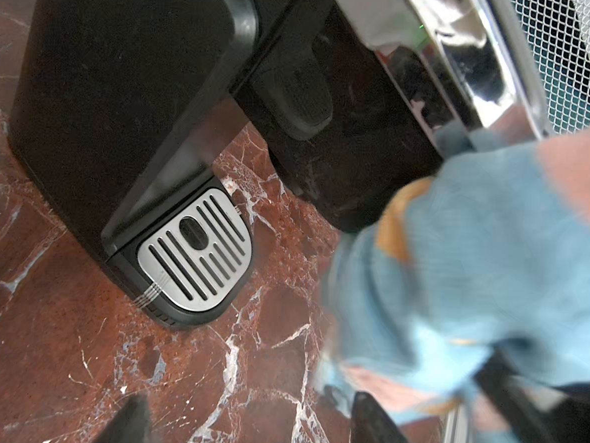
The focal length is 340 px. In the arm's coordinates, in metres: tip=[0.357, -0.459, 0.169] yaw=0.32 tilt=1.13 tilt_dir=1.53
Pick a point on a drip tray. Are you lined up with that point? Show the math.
Drip tray: pixel (194, 258)
Spot straight below the gripper: (95, 425)
Gap right in the picture ≈ 0.043 m
Gap up in the picture ≈ 0.105 m
Picture right, in the arm's axes = (cos(yaw), sin(yaw)) = (cos(0.32), sin(0.32)) = (0.949, 0.315)
Picture up, in the arm's axes = (-sin(yaw), cos(yaw)) = (-0.315, 0.949)
Move = gap right · picture right + gap up · picture up = 0.043 · (0.949, 0.315) + 0.105 · (-0.315, 0.949) = (0.008, 0.113) m
New position = tip + move = (0.357, -0.459) + (0.008, 0.113) = (0.365, -0.346) m
Distance to move = √(0.008² + 0.113²) = 0.113 m
Lined up (within 0.02 m)? 0.113 ≥ 0.02, so no
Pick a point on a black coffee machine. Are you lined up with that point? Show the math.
Black coffee machine: pixel (350, 27)
Spot straight below the gripper: (95, 425)
Gap right in the picture ≈ -0.006 m, ignoring height (the point only appears right of the landing spot because of the viewpoint)
Gap up in the picture ≈ 0.091 m
Picture right, in the arm's axes = (cos(yaw), sin(yaw)) = (cos(0.32), sin(0.32)) = (0.949, 0.315)
Picture up, in the arm's axes = (-sin(yaw), cos(yaw)) = (-0.315, 0.949)
Move = gap right · picture right + gap up · picture up = -0.006 · (0.949, 0.315) + 0.091 · (-0.315, 0.949) = (-0.034, 0.084) m
New position = tip + move = (0.357, -0.459) + (-0.034, 0.084) = (0.323, -0.375) m
Distance to move = √((-0.034)² + 0.084²) = 0.091 m
Lined up (within 0.02 m)? 0.091 ≥ 0.02, so no
